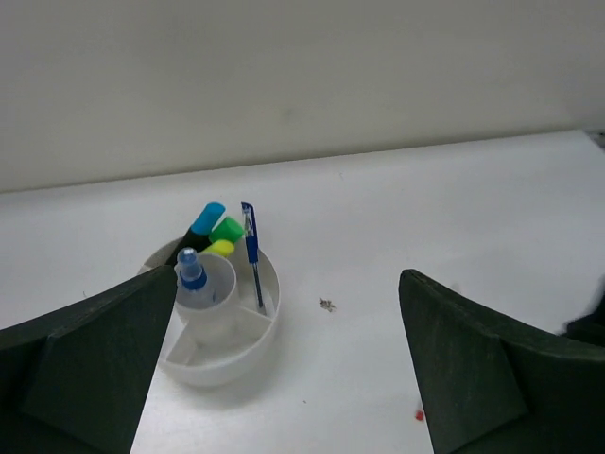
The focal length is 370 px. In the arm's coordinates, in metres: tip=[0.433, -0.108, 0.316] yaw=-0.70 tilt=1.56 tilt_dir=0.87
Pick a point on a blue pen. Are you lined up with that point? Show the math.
Blue pen: pixel (247, 208)
Going straight down, the gripper lands at: (270, 426)
Gap right in the picture ≈ -0.037 m
Gap up in the picture ≈ 0.182 m
Picture right, in the arm's axes = (cos(yaw), sin(yaw)) = (cos(-0.70), sin(-0.70)) = (0.765, -0.644)
Picture up, in the arm's axes = (-sin(yaw), cos(yaw)) = (0.644, 0.765)
Move = gap right × picture right + gap up × picture up = -0.037 × (0.765, -0.644) + 0.182 × (0.644, 0.765) = (0.089, 0.163) m
New position = tip + move = (0.433, -0.108) + (0.089, 0.163) = (0.522, 0.055) m
Distance to move = √(0.089² + 0.163²) = 0.186 m
Lined up (within 0.02 m)? 0.186 ≥ 0.02, so no
